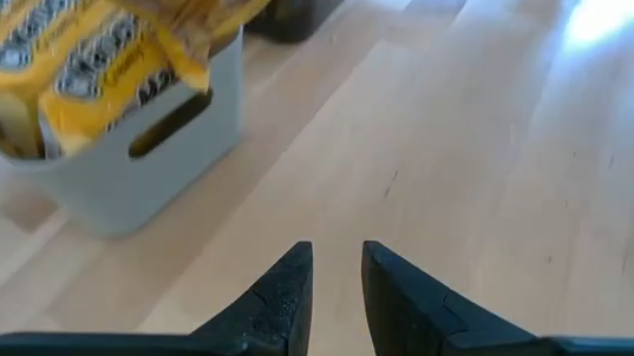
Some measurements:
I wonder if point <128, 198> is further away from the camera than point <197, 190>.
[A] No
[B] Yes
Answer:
A
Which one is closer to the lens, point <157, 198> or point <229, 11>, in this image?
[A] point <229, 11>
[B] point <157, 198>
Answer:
A
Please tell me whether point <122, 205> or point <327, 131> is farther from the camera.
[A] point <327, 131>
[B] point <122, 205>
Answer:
A
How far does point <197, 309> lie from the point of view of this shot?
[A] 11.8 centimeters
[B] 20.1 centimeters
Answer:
B
